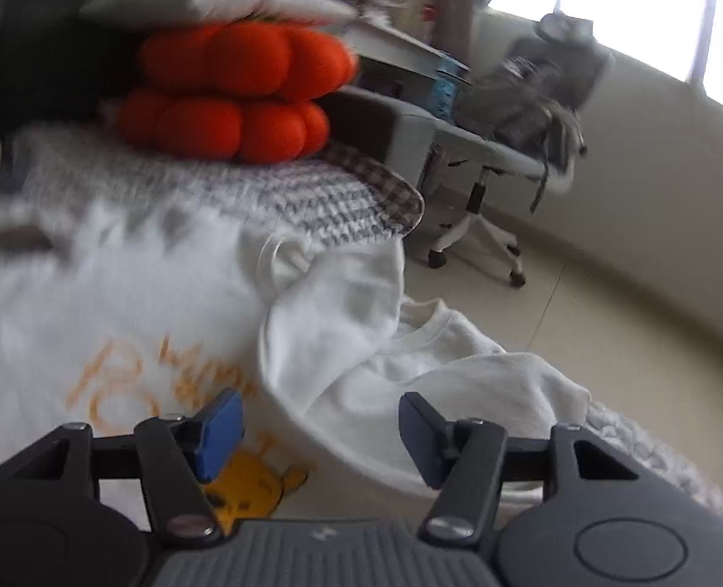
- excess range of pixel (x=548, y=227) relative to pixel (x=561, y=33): 24 inches
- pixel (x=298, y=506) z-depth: 6 inches
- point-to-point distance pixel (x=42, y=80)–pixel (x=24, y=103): 2 inches
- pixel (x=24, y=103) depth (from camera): 22 inches
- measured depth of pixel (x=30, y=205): 14 inches
